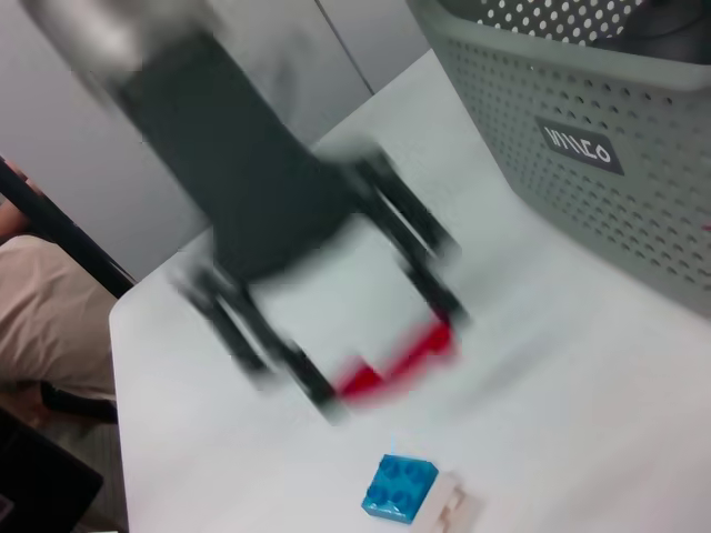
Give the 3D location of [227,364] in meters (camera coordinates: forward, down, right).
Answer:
(0.530, 0.075, -0.106)

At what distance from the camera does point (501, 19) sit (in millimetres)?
450

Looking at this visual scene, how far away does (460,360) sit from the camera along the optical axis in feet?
1.310

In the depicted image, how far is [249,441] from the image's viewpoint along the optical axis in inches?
17.83

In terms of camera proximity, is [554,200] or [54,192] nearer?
[554,200]

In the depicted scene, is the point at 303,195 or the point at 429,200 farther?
the point at 429,200

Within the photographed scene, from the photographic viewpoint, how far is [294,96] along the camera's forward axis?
81.6 centimetres

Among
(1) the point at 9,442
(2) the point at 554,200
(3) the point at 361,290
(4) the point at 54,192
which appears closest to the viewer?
(2) the point at 554,200

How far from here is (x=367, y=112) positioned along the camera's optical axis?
0.718 m

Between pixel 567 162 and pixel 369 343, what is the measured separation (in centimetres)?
18.7

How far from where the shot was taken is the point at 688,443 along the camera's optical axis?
29.5 cm

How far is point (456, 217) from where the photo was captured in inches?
19.63

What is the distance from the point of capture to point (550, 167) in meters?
0.354

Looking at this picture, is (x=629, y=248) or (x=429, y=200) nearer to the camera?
(x=629, y=248)

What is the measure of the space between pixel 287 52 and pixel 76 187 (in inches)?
11.50

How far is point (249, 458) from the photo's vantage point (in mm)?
441

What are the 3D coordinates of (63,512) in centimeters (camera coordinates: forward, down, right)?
(68.9, 24.6, -30.2)

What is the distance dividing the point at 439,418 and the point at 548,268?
0.378ft

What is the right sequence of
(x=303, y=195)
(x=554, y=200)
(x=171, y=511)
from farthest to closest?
1. (x=171, y=511)
2. (x=554, y=200)
3. (x=303, y=195)

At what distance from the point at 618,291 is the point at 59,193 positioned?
655 mm

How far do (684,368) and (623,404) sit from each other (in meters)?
0.033

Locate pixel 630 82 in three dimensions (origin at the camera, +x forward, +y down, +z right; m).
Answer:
(0.230, -0.063, 0.091)

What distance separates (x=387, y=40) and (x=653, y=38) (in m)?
0.439
